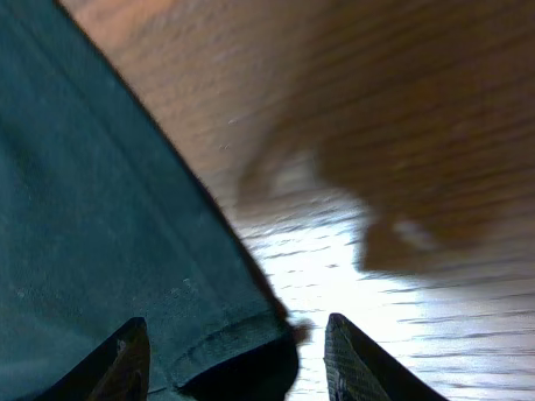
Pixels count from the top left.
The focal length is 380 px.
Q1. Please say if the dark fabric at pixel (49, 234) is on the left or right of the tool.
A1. Left

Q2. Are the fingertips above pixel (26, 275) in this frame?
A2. No

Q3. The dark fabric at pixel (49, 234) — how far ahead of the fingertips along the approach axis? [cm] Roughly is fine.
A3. About 7 centimetres

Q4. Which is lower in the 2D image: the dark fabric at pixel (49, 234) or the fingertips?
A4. The fingertips

